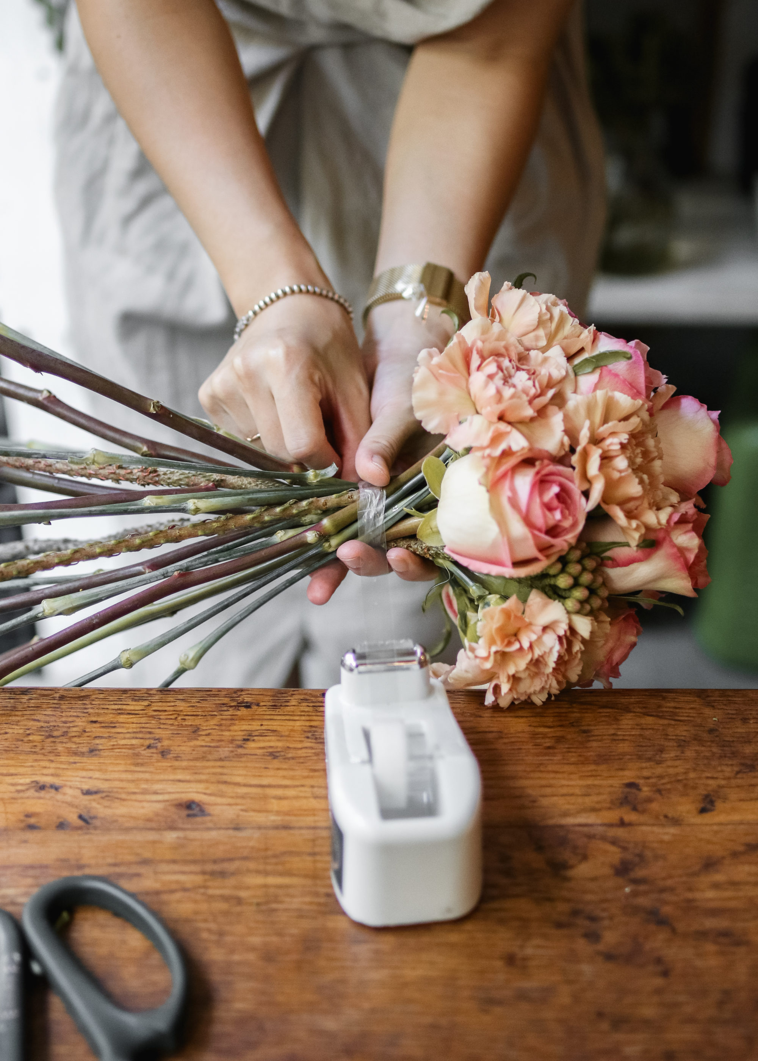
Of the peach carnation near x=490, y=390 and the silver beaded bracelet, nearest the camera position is the peach carnation.
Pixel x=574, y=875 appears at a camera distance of 49.9 centimetres.
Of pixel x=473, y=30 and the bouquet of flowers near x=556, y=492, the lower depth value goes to the bouquet of flowers near x=556, y=492.
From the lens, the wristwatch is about 75.8 centimetres away.
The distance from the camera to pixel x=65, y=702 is 60.2 centimetres.
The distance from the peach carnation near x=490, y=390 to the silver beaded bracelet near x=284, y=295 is 24.8 centimetres.
